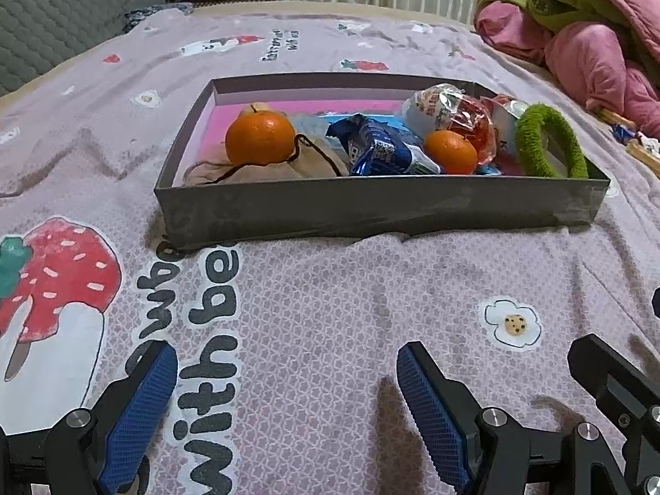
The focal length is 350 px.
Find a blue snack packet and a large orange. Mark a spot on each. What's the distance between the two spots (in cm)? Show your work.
Blue snack packet: pixel (379, 146), depth ~ 16.6 cm
Large orange: pixel (260, 139), depth ~ 17.9 cm
Offset across the image ~ 6.1 cm
Depth offset = 17.9 - 16.6 = 1.3 cm
Distance = sqrt(offset across the image**2 + depth offset**2) = sqrt(6.1**2 + 1.3**2) = 6.2 cm
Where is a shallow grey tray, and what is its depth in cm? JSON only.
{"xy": [381, 209], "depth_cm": 17.4}
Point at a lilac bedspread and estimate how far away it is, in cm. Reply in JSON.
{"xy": [325, 317], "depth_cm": 14.8}
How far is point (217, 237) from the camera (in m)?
0.18
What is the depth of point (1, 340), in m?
0.13
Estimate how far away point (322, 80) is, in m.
0.34
